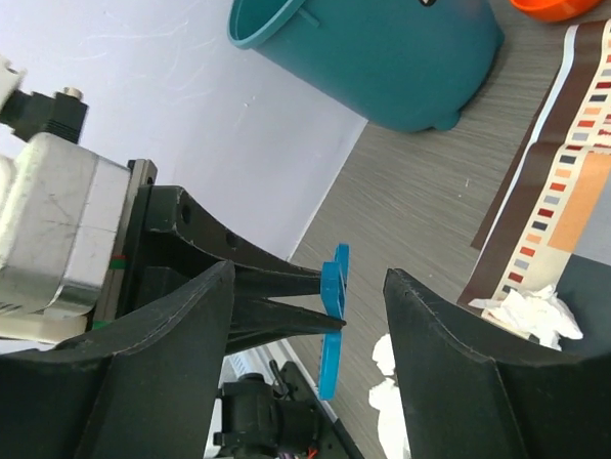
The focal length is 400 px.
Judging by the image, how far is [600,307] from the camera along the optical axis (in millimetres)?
326

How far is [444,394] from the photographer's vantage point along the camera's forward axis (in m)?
0.078

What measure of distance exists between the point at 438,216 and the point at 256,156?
32.4 centimetres

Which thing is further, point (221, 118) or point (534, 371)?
point (221, 118)

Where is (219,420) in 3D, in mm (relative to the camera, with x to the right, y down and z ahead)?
(-93, 206, 434)

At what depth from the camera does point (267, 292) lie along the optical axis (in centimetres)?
21.1

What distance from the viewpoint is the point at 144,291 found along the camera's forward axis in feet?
0.474

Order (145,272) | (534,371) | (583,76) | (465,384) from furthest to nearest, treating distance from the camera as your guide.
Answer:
1. (583,76)
2. (145,272)
3. (465,384)
4. (534,371)

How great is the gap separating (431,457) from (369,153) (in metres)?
0.574

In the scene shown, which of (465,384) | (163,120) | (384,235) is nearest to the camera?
(465,384)

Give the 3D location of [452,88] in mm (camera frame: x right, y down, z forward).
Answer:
(174, -166, 465)

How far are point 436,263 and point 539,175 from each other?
0.145 metres

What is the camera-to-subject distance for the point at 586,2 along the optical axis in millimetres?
393

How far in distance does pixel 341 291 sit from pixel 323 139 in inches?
20.53

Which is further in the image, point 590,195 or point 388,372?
point 388,372

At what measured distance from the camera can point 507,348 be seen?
2.85 inches

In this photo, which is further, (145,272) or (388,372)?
(388,372)

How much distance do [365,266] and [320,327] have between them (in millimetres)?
352

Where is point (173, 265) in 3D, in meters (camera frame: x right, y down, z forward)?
(-0.057, 0.016, 0.173)

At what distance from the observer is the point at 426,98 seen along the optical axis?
1.542 feet

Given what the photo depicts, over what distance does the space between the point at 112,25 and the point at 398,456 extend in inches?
23.74

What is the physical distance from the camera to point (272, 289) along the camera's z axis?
20.9 cm

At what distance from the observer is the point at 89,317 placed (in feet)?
0.481
